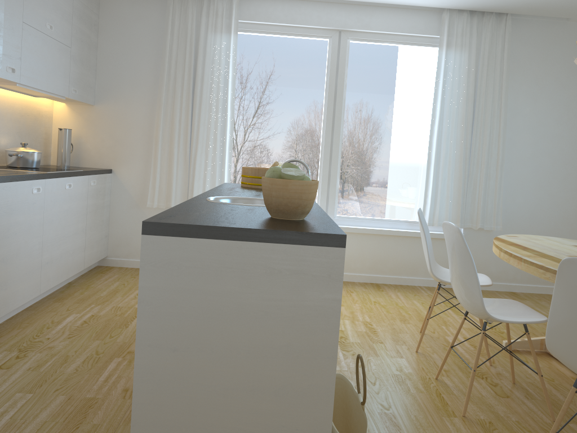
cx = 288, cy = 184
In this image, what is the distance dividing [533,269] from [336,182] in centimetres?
258

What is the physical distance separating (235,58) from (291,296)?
12.1ft

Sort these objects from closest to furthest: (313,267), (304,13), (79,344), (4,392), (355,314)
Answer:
(313,267) → (4,392) → (79,344) → (355,314) → (304,13)

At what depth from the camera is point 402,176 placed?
501 cm

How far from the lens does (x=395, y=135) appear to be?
4991 millimetres

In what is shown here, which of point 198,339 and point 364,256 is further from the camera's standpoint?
point 364,256

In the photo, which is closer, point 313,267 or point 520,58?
point 313,267

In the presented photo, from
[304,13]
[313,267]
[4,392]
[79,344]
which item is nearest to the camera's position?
[313,267]

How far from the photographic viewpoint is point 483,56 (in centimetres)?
482

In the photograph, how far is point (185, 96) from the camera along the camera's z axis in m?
4.76

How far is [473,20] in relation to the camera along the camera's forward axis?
15.8 ft

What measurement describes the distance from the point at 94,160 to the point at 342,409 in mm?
3707

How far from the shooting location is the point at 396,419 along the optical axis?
7.56ft

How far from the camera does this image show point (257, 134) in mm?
4953

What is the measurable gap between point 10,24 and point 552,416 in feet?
12.6

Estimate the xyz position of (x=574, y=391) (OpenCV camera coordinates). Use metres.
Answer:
(1.06, 0.77, 1.85)

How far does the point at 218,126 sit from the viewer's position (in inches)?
187

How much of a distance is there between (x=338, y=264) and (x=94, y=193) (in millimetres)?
3487

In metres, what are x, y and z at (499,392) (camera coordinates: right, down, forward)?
(1.13, 1.11, 2.66)

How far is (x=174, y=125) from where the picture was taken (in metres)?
4.74

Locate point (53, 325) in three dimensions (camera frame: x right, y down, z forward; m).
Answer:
(-1.50, 0.90, 3.18)

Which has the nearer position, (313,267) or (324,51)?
(313,267)

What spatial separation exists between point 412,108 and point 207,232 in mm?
3921
